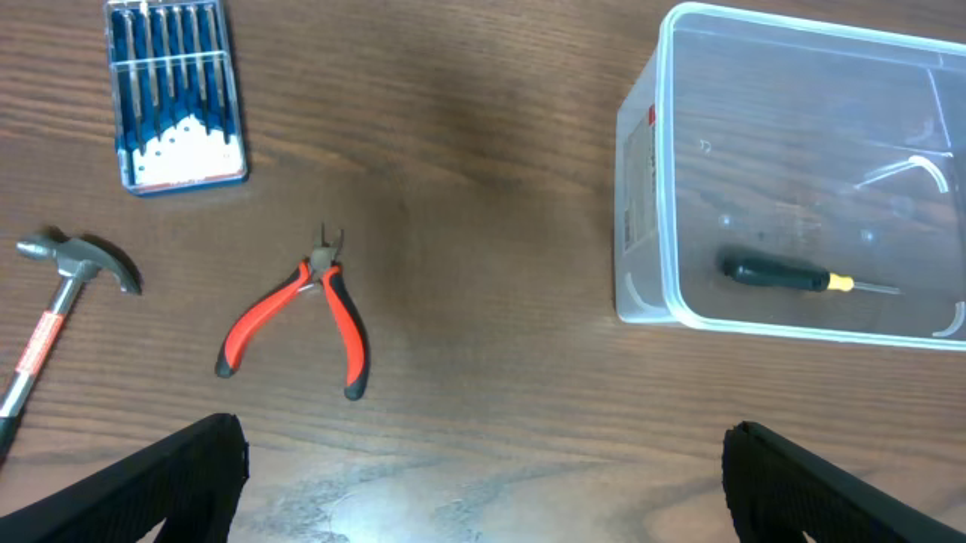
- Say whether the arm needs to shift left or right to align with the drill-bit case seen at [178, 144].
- Left.
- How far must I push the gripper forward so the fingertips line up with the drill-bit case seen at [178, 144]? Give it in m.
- The drill-bit case seen at [178, 144] is 0.245 m ahead.
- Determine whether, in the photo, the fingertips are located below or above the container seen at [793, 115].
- In the photo, the fingertips are below the container seen at [793, 115].
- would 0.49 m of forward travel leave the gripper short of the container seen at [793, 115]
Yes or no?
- No
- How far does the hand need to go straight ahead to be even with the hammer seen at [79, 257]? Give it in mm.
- 187 mm more.
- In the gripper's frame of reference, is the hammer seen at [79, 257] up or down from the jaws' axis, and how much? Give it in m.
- The gripper's vertical error to the hammer seen at [79, 257], expressed in its own frame, is 0.045 m down.
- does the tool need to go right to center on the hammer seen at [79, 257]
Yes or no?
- No
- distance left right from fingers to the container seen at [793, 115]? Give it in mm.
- Probably 238 mm to the right.
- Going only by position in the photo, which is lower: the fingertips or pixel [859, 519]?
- In the photo, pixel [859, 519] appears lower than the fingertips.
